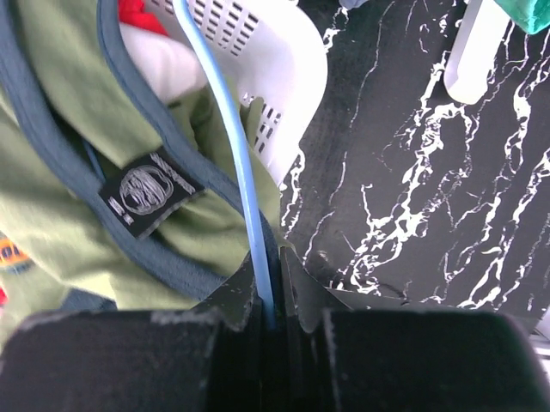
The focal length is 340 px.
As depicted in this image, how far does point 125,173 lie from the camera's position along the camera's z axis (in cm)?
17.7

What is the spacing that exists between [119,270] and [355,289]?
0.897 feet

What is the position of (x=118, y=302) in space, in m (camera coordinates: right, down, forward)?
(-0.079, 0.046, 0.165)

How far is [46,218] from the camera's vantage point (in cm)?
16.7

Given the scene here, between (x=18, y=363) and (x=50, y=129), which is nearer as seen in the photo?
(x=18, y=363)

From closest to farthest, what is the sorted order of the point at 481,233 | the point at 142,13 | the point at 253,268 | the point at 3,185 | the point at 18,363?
the point at 18,363 < the point at 253,268 < the point at 3,185 < the point at 142,13 < the point at 481,233

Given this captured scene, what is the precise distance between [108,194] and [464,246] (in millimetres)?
365

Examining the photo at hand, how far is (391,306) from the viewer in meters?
0.394

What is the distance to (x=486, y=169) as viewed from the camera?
1.133 ft

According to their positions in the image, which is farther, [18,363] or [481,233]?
[481,233]

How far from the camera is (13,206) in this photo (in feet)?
0.532

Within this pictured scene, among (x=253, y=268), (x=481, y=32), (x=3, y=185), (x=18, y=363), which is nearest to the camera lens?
(x=18, y=363)

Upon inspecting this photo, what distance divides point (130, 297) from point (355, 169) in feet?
0.760

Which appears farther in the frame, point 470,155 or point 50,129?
point 470,155

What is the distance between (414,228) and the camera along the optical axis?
14.14 inches

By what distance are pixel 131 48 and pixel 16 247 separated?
0.127 m

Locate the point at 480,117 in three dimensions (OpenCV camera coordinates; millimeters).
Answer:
(196, -90, 323)

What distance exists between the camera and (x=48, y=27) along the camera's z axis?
0.542 feet

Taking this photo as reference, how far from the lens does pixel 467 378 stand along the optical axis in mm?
30

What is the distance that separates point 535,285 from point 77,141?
509 mm

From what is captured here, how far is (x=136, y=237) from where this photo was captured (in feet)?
0.557

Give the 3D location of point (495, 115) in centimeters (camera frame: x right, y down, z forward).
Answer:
(21.2, -9.2, 32.5)

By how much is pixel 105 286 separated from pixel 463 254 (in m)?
0.367
